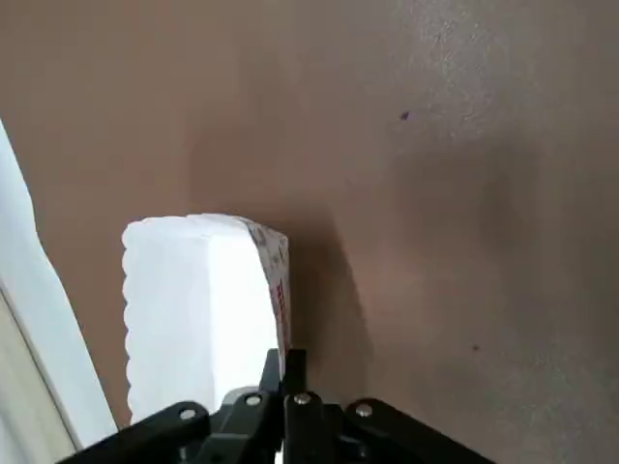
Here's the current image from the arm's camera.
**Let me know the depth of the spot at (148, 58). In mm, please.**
202 mm

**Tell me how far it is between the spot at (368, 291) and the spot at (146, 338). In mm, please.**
113 mm

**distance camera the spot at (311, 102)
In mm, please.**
165 mm

